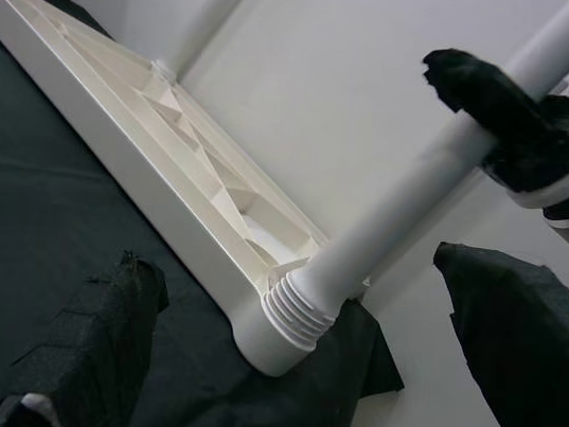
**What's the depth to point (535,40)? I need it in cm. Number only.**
27.4

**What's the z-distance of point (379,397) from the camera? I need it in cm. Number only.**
66.2

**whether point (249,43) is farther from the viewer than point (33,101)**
Yes

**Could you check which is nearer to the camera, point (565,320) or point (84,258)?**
point (565,320)

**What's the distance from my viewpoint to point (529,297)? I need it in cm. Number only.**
7.4

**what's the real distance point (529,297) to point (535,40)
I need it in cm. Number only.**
26.2

